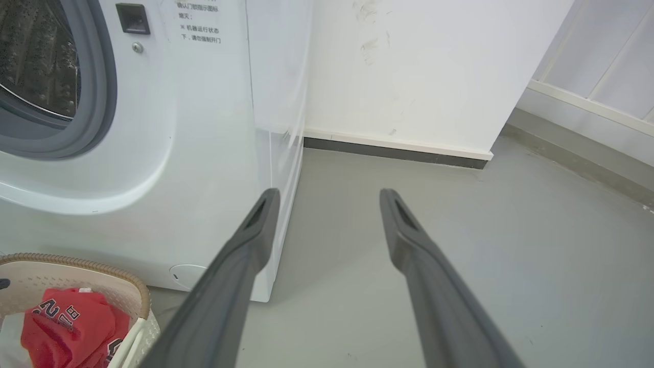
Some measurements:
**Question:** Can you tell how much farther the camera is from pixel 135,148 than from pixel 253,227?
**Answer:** 20.0 centimetres

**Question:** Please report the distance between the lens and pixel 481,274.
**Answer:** 59.7 centimetres

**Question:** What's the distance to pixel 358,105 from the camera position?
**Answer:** 85.1 centimetres

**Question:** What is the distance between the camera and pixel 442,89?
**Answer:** 80.0 centimetres

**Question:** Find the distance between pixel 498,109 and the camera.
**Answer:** 83.6 centimetres

